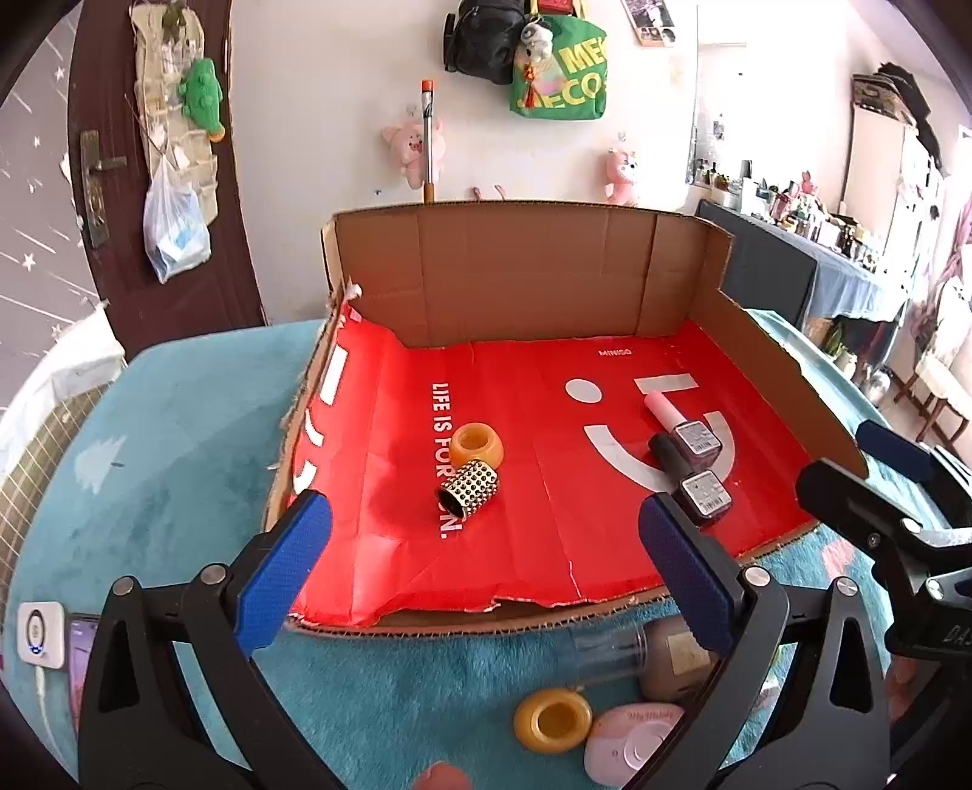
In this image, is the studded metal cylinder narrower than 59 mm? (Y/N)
Y
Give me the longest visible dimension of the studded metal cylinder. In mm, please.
Roughly 37 mm.
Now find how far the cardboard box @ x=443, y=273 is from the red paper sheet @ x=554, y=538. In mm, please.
~228 mm
